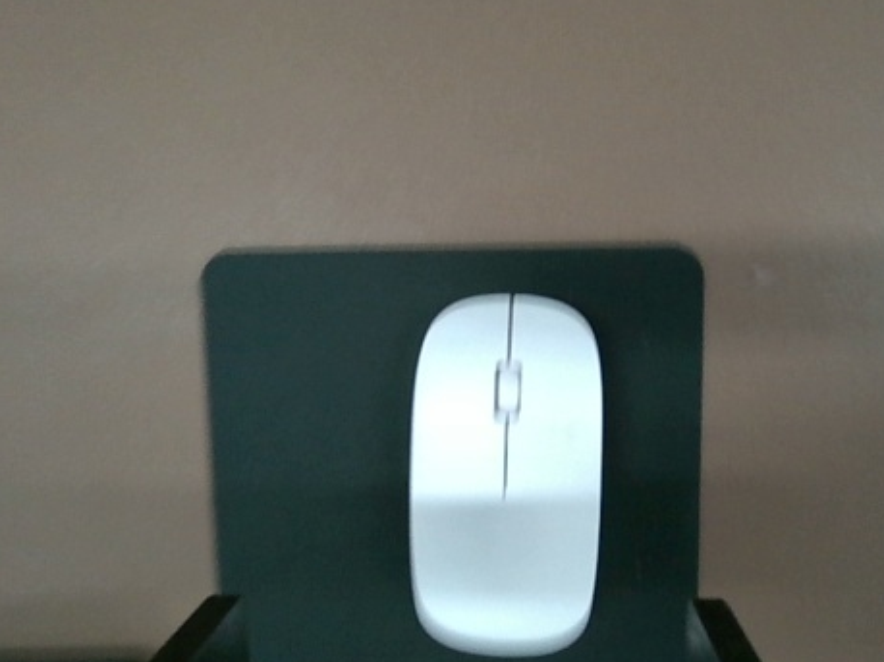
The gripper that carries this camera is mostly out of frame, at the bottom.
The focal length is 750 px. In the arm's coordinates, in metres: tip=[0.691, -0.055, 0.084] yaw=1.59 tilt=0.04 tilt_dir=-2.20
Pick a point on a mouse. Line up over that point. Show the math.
Mouse: at (508, 473)
Spot straight below the gripper: (487, 542)
Error right in the image: about 0.006 m
Error up in the image: about 0.021 m
Image right, in the arm's axes = (cos(yaw), sin(yaw)) = (cos(1.59), sin(1.59)) = (-0.019, 1.000)
Image up, in the arm's axes = (-sin(yaw), cos(yaw)) = (-1.000, -0.019)
Move = error right * image right + error up * image up = 0.006 * (-0.019, 1.000) + 0.021 * (-1.000, -0.019) = (-0.021, 0.006) m
Goal = tip + move = (0.691, -0.055) + (-0.021, 0.006) = (0.670, -0.049) m
Length of the move = sqrt((-0.021)^2 + 0.006^2) = 0.022 m
Already lined up (within 0.02 m)? 0.022 >= 0.02, so no
